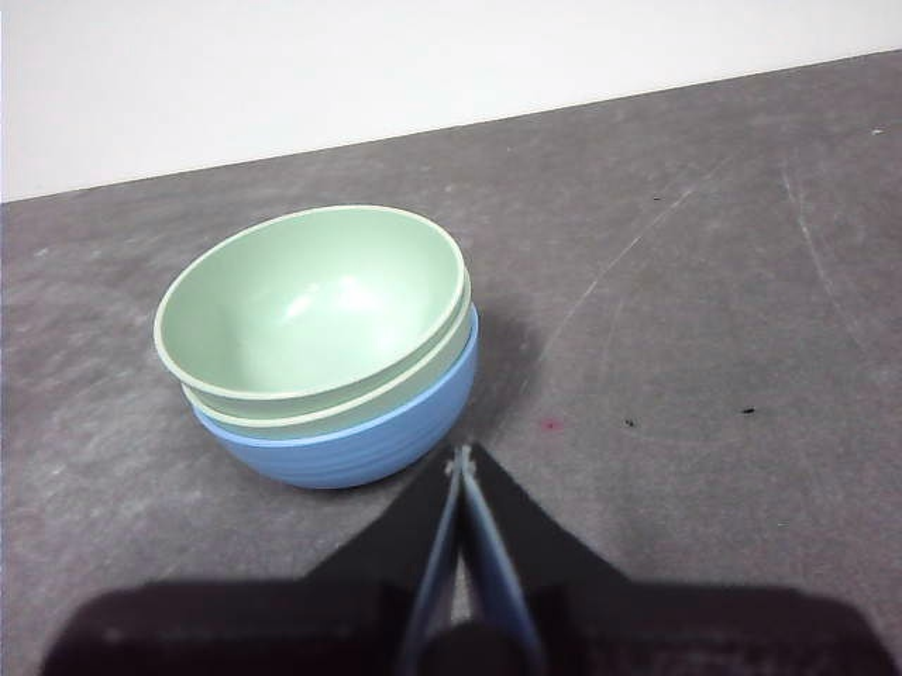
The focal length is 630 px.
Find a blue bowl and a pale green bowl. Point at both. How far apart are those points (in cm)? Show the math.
Blue bowl: at (368, 451), depth ≈ 25.8 cm
Pale green bowl: at (302, 313), depth ≈ 34.9 cm
Gap across the image ≈ 7.7 cm
Depth gap = 34.9 - 25.8 = 9.1 cm
Total distance = √(gap across the image² + depth gap²) = √(7.7² + 9.1²) = 11.9 cm
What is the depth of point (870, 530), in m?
0.234
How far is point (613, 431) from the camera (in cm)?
29.7
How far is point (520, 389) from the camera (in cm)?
33.5
